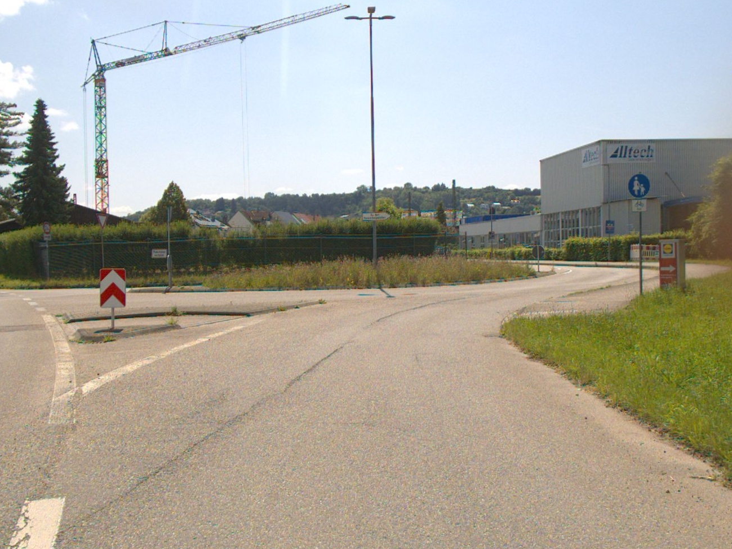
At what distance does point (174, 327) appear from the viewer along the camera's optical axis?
19.6 m

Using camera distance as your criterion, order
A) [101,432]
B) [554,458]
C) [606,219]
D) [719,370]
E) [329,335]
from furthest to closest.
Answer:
[606,219], [329,335], [719,370], [101,432], [554,458]

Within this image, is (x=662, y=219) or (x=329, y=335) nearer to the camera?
(x=329, y=335)

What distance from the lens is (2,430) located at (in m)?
8.21

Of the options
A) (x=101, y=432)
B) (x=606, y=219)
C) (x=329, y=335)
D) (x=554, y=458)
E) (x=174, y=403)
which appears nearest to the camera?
(x=554, y=458)

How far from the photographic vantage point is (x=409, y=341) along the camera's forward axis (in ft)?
55.3

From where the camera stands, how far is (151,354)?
14878 millimetres

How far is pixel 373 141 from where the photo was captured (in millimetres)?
36674

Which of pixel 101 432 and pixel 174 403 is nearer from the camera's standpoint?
pixel 101 432

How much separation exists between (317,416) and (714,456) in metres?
3.67

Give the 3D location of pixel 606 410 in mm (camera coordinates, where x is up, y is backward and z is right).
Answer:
(-1317, -9314, 2450)

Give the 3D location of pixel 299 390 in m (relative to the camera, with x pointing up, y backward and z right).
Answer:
(-1.30, -10.71, -0.78)

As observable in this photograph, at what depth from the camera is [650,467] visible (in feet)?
21.8

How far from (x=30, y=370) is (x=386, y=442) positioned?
688 cm

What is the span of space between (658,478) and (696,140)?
73142 mm

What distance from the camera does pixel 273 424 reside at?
8451mm

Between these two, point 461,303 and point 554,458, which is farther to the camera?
point 461,303

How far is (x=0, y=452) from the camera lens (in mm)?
7184

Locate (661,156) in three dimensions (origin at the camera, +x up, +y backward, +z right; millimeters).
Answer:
(9087, -73862, 24029)

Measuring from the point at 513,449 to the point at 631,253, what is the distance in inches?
2222

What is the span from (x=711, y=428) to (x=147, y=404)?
5545mm

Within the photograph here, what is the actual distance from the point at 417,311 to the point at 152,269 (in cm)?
2436

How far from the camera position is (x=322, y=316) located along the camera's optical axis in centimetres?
2290
